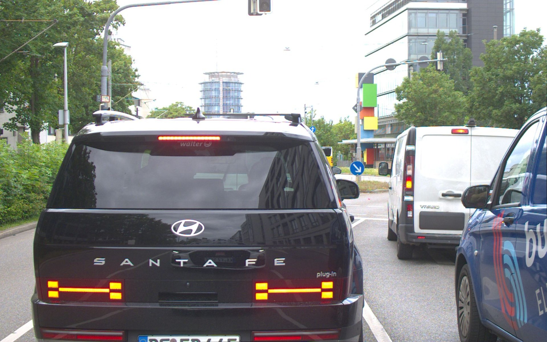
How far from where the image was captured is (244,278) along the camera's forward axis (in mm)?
4877

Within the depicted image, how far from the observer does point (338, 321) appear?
195 inches

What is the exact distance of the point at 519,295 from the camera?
20.3 ft

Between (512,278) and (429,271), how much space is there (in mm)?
6797

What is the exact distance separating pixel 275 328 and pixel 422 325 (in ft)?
13.8

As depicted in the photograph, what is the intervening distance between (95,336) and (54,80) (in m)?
44.5

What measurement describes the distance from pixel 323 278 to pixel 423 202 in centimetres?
868

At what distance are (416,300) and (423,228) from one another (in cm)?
307

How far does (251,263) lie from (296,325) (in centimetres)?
40

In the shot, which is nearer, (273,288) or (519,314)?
(273,288)

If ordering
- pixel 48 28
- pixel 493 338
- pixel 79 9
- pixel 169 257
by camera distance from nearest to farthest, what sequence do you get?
pixel 169 257
pixel 493 338
pixel 48 28
pixel 79 9

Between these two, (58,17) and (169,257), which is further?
(58,17)

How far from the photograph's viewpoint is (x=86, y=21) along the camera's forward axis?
155ft

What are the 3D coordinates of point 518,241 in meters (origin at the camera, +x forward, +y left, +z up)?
(6.11, -1.55, -0.46)

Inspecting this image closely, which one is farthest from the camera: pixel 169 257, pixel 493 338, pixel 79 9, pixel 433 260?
pixel 79 9

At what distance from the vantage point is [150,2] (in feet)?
94.3

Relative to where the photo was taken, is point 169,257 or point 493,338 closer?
point 169,257

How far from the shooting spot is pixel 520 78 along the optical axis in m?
64.8

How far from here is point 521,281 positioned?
237 inches

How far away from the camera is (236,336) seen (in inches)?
192

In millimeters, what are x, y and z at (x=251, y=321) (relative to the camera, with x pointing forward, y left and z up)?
(4906, 103, -768)

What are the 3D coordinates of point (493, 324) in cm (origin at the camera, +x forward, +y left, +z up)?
(702, -159, -112)

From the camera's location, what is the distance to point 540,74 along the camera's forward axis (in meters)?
64.2
